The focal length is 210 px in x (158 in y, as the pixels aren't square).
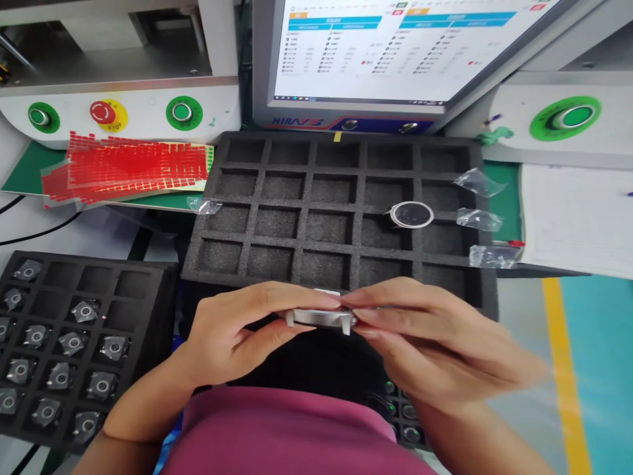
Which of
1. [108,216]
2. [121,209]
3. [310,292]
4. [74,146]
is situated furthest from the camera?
[108,216]

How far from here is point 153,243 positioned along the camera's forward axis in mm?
801

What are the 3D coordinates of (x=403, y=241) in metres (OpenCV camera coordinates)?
(0.101, 0.008, 0.340)

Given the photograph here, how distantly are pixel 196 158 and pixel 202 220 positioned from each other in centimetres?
14.7

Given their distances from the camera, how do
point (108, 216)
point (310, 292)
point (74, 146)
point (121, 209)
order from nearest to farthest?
point (310, 292)
point (74, 146)
point (121, 209)
point (108, 216)

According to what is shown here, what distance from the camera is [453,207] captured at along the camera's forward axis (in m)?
0.375

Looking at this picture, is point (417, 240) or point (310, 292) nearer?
point (310, 292)

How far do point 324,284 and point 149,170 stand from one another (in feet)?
1.126

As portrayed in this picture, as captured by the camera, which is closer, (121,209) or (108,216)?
(121,209)

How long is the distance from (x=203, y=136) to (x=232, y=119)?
0.058m

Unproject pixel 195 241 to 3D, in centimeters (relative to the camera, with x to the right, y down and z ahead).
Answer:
(-15.3, 0.8, 24.5)

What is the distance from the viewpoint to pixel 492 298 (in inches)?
13.03

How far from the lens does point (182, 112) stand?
26.5 cm

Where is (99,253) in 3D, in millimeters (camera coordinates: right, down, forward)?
(-751, 81, 536)

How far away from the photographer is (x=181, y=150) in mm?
287

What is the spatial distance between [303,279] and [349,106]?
32.3 cm

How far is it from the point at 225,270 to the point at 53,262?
344mm

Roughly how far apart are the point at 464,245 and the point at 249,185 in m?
0.296

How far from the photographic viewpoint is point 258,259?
28.0 centimetres

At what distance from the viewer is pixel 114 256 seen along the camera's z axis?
23.79 inches

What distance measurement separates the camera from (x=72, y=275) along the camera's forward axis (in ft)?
0.803

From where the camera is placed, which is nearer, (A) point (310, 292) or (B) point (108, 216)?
(A) point (310, 292)

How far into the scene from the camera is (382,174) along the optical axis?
1.119 ft
